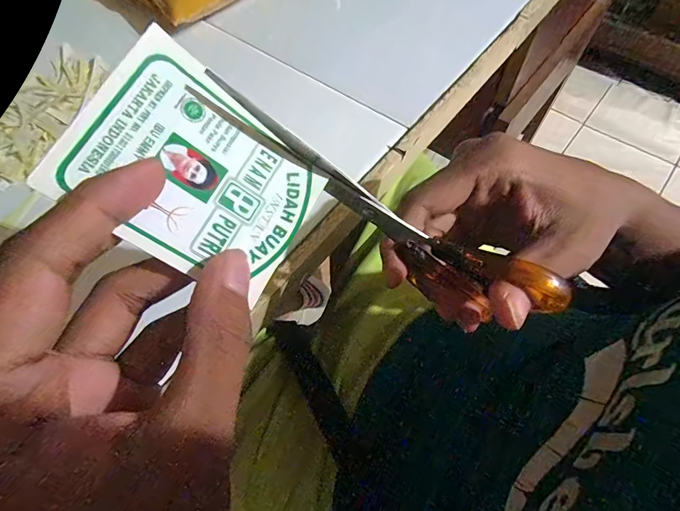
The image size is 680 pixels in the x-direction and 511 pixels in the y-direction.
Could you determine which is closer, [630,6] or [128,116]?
[128,116]

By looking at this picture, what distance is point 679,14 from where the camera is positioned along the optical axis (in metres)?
1.152

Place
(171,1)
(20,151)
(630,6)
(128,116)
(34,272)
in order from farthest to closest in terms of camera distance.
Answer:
(630,6) > (171,1) > (20,151) > (128,116) > (34,272)

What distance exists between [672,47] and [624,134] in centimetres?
28.6

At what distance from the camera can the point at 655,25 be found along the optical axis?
1185 mm

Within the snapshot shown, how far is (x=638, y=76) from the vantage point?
4.282 feet

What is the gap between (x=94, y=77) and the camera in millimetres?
300

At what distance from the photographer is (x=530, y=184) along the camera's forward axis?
178mm

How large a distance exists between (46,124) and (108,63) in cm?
7.6

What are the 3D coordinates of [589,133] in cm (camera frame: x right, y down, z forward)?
(81.2, -39.7, 125.6)

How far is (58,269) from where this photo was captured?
9.8cm

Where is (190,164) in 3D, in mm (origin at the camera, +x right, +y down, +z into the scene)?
(-51, -31, 132)

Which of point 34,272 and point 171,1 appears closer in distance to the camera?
point 34,272

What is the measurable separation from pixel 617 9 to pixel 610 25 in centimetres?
4.2

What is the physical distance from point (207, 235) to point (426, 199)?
3.95 inches

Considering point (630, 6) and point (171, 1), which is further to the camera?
point (630, 6)

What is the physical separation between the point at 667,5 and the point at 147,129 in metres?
1.609

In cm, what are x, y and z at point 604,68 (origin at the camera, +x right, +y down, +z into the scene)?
(92.0, -64.9, 134.1)

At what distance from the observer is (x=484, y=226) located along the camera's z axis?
198 mm

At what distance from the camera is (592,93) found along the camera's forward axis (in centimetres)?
131.6

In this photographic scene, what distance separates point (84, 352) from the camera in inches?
4.86

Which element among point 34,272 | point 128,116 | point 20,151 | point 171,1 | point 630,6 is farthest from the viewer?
point 630,6
